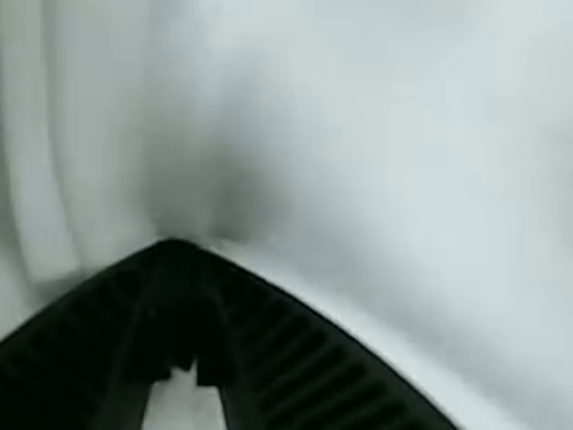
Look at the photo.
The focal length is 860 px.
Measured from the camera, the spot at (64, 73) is 0.138 meters away.
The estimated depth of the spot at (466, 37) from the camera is 0.150 meters.
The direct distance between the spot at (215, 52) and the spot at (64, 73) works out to 0.025 meters.
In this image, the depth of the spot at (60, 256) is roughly 0.150 meters.
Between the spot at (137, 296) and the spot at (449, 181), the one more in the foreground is the spot at (137, 296).
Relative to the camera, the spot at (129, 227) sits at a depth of 0.150 meters.
